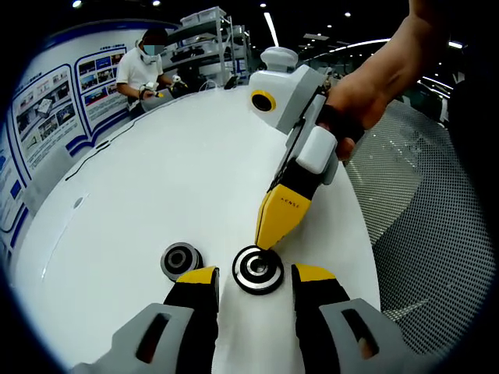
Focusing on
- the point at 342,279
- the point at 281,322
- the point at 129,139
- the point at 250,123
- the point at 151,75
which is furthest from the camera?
the point at 151,75

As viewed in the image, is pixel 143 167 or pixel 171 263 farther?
pixel 143 167

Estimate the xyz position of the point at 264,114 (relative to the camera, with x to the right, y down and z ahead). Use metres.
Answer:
(0.013, -0.081, 0.160)

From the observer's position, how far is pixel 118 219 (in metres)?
0.20

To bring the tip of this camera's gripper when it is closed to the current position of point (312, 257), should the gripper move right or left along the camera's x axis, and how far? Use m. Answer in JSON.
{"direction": "right", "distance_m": 0.058}

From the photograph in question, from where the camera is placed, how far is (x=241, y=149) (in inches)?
12.59

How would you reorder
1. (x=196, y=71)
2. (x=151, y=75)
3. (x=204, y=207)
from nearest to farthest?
(x=204, y=207), (x=151, y=75), (x=196, y=71)

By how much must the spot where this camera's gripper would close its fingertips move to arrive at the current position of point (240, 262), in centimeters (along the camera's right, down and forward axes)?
(-1.4, 0.4, 1.8)

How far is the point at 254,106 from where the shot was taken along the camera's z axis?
15.7cm

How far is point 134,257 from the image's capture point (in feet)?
0.51

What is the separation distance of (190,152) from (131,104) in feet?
4.34

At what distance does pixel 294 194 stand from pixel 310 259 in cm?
8.2

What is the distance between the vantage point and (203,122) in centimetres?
48.8

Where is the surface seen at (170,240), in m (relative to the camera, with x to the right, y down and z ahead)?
(-0.098, 0.059, 0.175)

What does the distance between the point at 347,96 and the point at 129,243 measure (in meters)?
0.31

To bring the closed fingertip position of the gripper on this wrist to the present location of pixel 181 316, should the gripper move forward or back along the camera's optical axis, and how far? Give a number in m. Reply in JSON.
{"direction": "back", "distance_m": 0.067}

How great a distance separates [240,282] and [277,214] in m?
0.07

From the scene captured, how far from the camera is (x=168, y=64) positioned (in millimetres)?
1654

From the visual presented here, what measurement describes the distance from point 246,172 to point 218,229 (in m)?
0.11

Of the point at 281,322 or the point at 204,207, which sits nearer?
the point at 281,322

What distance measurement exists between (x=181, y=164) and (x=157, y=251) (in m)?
0.19

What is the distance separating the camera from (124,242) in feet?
0.56

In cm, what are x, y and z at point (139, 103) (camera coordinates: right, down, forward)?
(-96.0, -74.7, 101.2)

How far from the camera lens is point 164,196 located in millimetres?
235

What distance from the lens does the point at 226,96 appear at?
2.870ft

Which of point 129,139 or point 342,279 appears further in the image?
point 129,139

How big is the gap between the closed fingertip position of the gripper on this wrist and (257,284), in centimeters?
1.7
